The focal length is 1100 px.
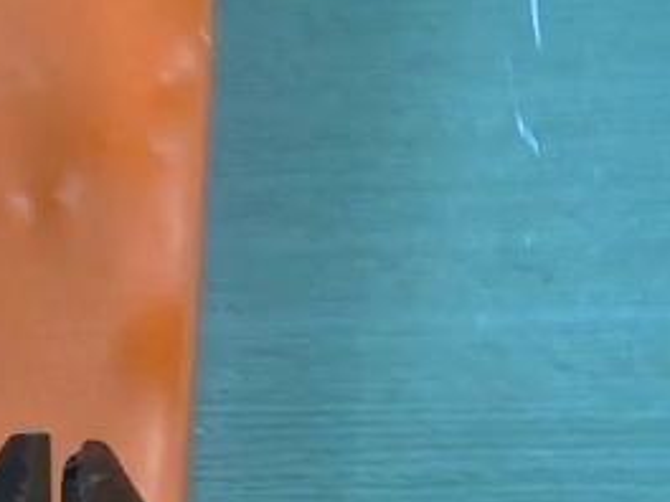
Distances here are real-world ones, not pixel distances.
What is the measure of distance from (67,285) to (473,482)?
127 mm

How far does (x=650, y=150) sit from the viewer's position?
245mm

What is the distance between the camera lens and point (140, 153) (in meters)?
0.160

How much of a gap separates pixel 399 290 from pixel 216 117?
0.054 metres

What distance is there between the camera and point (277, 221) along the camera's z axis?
0.238 metres

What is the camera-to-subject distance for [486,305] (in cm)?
24.8

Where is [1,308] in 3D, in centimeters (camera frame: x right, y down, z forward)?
(-5.0, 0.8, 16.1)

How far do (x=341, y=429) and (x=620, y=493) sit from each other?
0.207 ft

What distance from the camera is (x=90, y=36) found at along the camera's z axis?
157 mm

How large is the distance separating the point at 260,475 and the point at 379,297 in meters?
0.048

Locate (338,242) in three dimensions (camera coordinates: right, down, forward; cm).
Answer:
(0.0, -0.2, 24.1)

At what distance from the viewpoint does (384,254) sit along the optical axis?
0.243 metres

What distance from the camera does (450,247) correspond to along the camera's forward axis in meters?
0.244

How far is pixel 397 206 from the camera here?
241 millimetres

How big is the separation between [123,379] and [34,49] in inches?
2.00

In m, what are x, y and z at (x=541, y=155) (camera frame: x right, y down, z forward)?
(0.040, -0.019, 0.242)

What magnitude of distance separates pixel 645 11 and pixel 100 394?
13.9 cm

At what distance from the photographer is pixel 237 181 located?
23.6 cm
